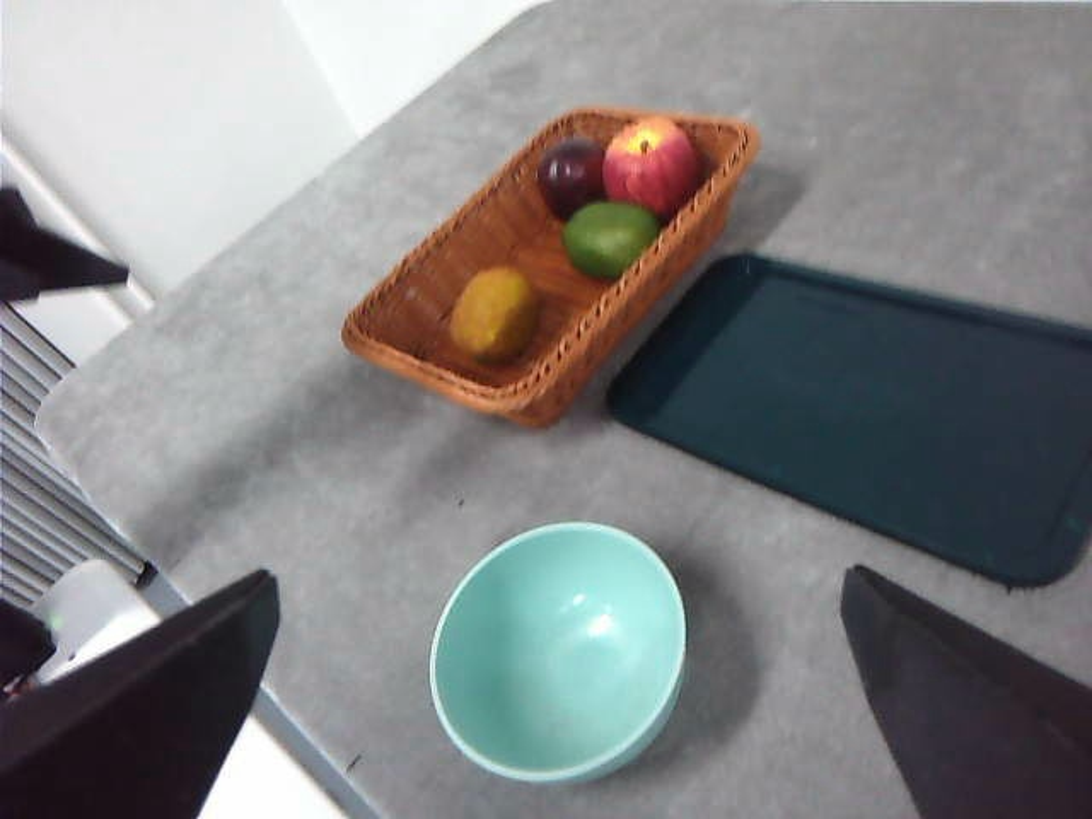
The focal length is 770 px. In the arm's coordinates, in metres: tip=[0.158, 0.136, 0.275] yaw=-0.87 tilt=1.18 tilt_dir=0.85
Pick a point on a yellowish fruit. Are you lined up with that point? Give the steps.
Yellowish fruit: at (495, 309)
Where the gripper would land if lowered straight down: below the image
Gap right in the image: about -0.113 m
Gap up in the image: about 0.342 m
Image right, in the arm's axes = (cos(yaw), sin(yaw)) = (cos(-0.87), sin(-0.87)) = (0.645, -0.764)
Image up, in the arm's axes = (-sin(yaw), cos(yaw)) = (0.764, 0.645)
Move = gap right * image right + gap up * image up = -0.113 * (0.645, -0.764) + 0.342 * (0.764, 0.645) = (0.188, 0.307) m
Goal = tip + move = (0.158, 0.136) + (0.188, 0.307) = (0.346, 0.443) m
Length of the move = sqrt(0.188^2 + 0.307^2) = 0.360 m
Lined up (within 0.02 m)? 0.360 >= 0.02, so no
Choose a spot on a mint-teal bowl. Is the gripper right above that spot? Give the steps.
Mint-teal bowl: at (558, 652)
Where the gripper would land if lowered straight down: below the image
Gap right in the image: about -0.089 m
Gap up in the image: about 0.124 m
Image right, in the arm's axes = (cos(yaw), sin(yaw)) = (cos(-0.87), sin(-0.87)) = (0.645, -0.764)
Image up, in the arm's axes = (-sin(yaw), cos(yaw)) = (0.764, 0.645)
Move = gap right * image right + gap up * image up = -0.089 * (0.645, -0.764) + 0.124 * (0.764, 0.645) = (0.037, 0.148) m
Goal = tip + move = (0.158, 0.136) + (0.037, 0.148) = (0.195, 0.284) m
Length of the move = sqrt(0.037^2 + 0.148^2) = 0.153 m
Lined up (within 0.02 m)? 0.153 >= 0.02, so no
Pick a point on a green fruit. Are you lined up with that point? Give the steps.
Green fruit: at (609, 239)
Where the gripper would land if lowered straight down: below the image
Gap right in the image: about -0.031 m
Gap up in the image: about 0.386 m
Image right, in the arm's axes = (cos(yaw), sin(yaw)) = (cos(-0.87), sin(-0.87)) = (0.645, -0.764)
Image up, in the arm's axes = (-sin(yaw), cos(yaw)) = (0.764, 0.645)
Move = gap right * image right + gap up * image up = -0.031 * (0.645, -0.764) + 0.386 * (0.764, 0.645) = (0.275, 0.273) m
Goal = tip + move = (0.158, 0.136) + (0.275, 0.273) = (0.433, 0.409) m
Length of the move = sqrt(0.275^2 + 0.273^2) = 0.387 m
Lined up (within 0.02 m)? 0.387 >= 0.02, so no
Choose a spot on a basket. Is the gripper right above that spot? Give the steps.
Basket: at (548, 383)
Where the gripper would land if lowered straight down: below the image
Gap right in the image: about -0.075 m
Gap up in the image: about 0.261 m
Image right, in the arm's axes = (cos(yaw), sin(yaw)) = (cos(-0.87), sin(-0.87)) = (0.645, -0.764)
Image up, in the arm's axes = (-sin(yaw), cos(yaw)) = (0.764, 0.645)
Move = gap right * image right + gap up * image up = -0.075 * (0.645, -0.764) + 0.261 * (0.764, 0.645) = (0.151, 0.226) m
Goal = tip + move = (0.158, 0.136) + (0.151, 0.226) = (0.309, 0.362) m
Length of the move = sqrt(0.151^2 + 0.226^2) = 0.272 m
Lined up (within 0.02 m)? 0.272 >= 0.02, so no
